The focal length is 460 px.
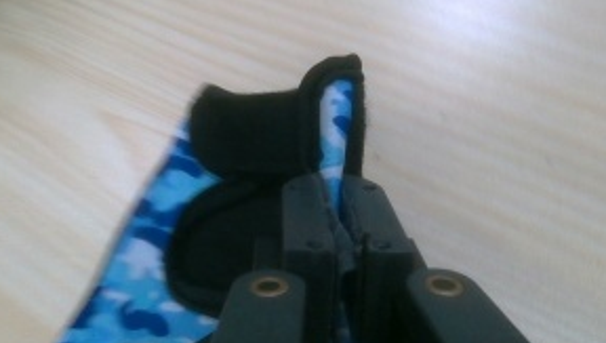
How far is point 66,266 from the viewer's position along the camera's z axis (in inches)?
5.72

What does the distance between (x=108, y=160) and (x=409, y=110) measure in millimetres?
112

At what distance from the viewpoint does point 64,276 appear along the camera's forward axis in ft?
0.470

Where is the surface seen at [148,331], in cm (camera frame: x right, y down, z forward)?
(-3.8, 3.9, 10.9)

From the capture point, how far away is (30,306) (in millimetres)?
139

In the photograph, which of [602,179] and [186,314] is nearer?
[186,314]

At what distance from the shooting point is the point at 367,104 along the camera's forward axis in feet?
0.569

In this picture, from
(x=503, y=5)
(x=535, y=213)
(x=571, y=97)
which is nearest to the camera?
(x=535, y=213)

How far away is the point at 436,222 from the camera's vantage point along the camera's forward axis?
0.491ft

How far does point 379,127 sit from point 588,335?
90 millimetres

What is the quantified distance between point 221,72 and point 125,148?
48mm

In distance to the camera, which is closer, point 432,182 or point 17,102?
point 432,182

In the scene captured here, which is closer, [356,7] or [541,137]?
[541,137]

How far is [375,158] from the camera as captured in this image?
6.38 inches

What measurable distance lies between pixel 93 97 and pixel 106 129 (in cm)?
1.7

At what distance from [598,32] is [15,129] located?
234 mm

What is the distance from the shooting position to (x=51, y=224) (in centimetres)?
15.3

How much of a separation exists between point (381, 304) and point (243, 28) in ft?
0.497

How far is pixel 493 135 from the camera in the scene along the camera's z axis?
165 millimetres

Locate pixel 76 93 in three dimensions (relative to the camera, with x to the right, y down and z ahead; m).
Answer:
(-0.091, -0.031, 0.180)

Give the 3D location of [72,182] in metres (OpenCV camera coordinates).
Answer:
(-0.083, 0.004, 0.161)

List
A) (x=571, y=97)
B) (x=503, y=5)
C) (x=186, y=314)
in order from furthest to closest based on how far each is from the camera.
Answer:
(x=503, y=5) → (x=571, y=97) → (x=186, y=314)

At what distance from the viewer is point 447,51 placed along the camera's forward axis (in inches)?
7.29
